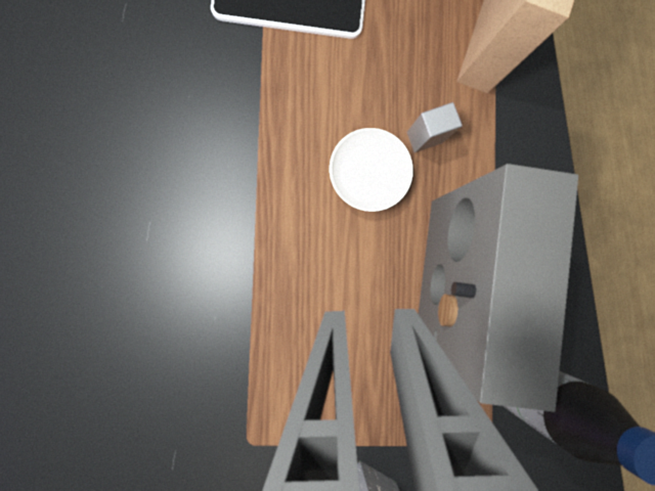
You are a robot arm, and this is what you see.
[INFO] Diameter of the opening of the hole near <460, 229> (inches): 2.1
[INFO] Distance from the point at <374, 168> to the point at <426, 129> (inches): 2.6
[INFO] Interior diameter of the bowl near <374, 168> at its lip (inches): 3.2
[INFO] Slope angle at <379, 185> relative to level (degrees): 0
